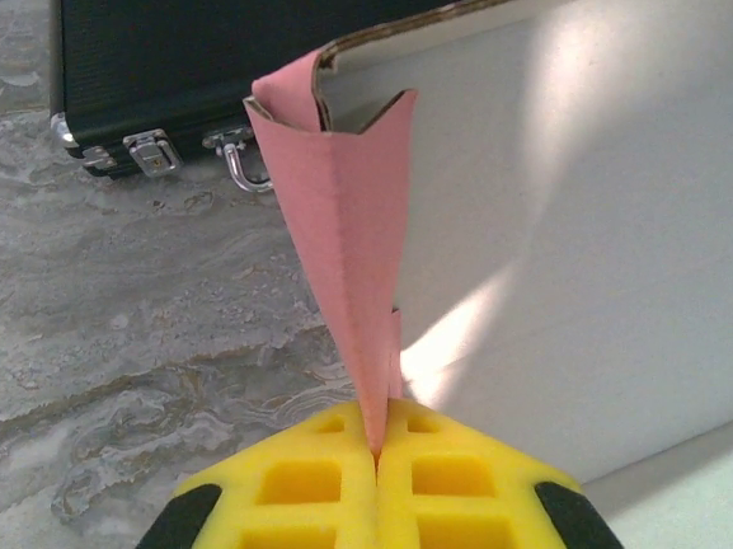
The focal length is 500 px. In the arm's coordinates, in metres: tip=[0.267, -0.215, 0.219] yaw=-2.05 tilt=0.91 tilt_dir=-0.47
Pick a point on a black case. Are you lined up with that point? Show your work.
Black case: at (168, 27)
Where the gripper would land if lowered vertically: (382, 473)
Offset right in the picture ≈ -0.139 m
Offset up in the picture ≈ 0.265 m
Picture right, in the arm's axes = (cos(yaw), sin(yaw)) = (cos(-2.05), sin(-2.05)) = (-0.461, -0.887)
Picture up, in the arm's axes = (-sin(yaw), cos(yaw)) = (0.887, -0.461)
Move = offset right × picture right + offset up × picture up = -0.139 × (-0.461, -0.887) + 0.265 × (0.887, -0.461) = (0.299, 0.001) m
New position = tip + move = (0.267, -0.215) + (0.299, 0.001) = (0.566, -0.214) m
Distance to move = √(0.299² + 0.001²) = 0.299 m
Lined up (within 0.02 m)? 0.299 ≥ 0.02, so no
